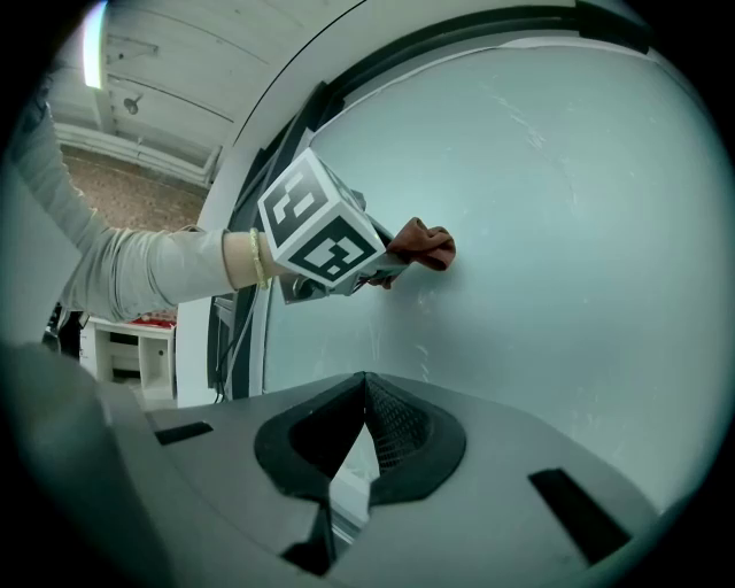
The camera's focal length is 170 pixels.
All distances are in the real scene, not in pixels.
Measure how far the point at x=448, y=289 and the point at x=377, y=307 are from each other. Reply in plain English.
It comes to 12.4 centimetres.

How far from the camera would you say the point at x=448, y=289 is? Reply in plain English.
Depth: 23.8 centimetres.

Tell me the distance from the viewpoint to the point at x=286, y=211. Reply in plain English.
11.1 centimetres or so.

